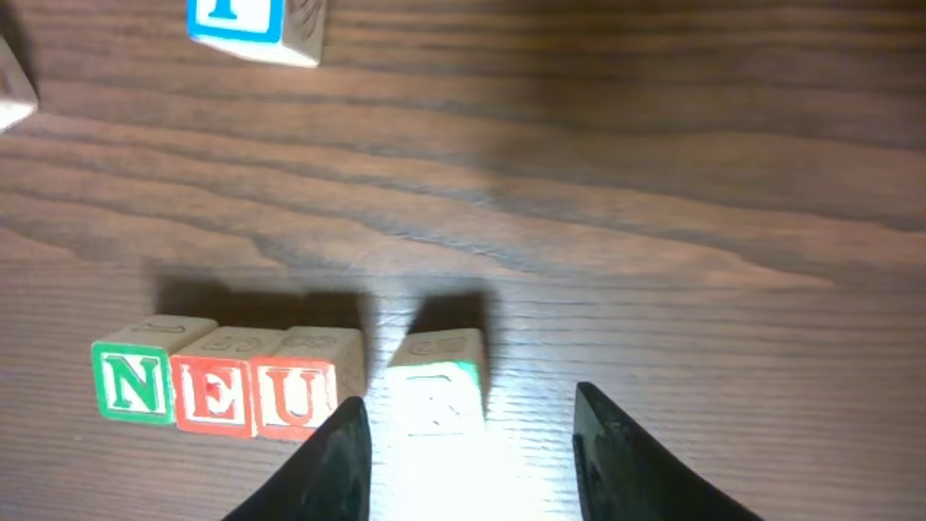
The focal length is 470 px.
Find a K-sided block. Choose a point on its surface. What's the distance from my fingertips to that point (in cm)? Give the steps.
Where the fingertips would meet: at (457, 430), depth ≈ 9.5 cm
K-sided block: at (262, 29), depth ≈ 13.6 cm
Ahead = object depth - fingertip depth = 13.6 - 9.5 = 4.1 cm
Right of the fingertips ≈ -5.7 cm
Down from the fingertips ≈ -10.2 cm
Distance = sqrt(ahead^2 + right^2 + down^2) = sqrt(4.1^2 + (-5.7)^2 + (-10.2)^2) = 12.4 cm
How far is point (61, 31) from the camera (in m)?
0.174
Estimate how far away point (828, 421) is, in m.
0.170
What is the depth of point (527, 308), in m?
0.175
